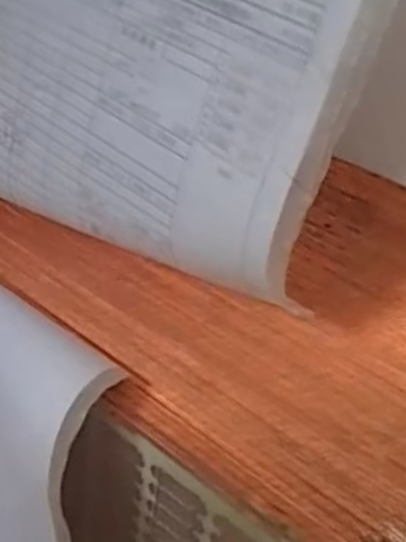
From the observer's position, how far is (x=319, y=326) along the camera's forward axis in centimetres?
32.0

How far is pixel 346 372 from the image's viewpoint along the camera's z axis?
0.304 m

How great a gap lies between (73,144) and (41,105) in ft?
0.081

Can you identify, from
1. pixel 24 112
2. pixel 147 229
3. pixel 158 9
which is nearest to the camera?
pixel 158 9

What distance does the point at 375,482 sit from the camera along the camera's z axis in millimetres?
270

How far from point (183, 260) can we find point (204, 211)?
1.17 inches

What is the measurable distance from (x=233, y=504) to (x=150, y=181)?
0.402 feet

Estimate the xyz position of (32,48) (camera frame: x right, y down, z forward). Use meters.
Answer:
(-0.071, -0.094, 0.317)

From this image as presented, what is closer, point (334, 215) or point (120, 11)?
point (120, 11)

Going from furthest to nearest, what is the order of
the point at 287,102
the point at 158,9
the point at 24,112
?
the point at 24,112 → the point at 158,9 → the point at 287,102

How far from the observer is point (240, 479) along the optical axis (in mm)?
282

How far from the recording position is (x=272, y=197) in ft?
0.826

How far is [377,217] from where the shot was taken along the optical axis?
14.12 inches

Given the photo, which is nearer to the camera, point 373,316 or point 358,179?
point 373,316

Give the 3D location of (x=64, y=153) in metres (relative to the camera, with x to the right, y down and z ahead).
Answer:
(-0.058, -0.050, 0.320)

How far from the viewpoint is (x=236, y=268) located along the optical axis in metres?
0.278

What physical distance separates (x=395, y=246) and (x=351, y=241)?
0.79 inches

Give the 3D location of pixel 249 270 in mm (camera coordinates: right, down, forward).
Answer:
(17, 0, 272)

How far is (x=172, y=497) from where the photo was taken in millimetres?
305

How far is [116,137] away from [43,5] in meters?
0.064

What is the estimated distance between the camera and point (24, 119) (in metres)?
0.332

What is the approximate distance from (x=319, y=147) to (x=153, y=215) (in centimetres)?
7.9

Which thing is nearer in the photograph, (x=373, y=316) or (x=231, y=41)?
(x=231, y=41)
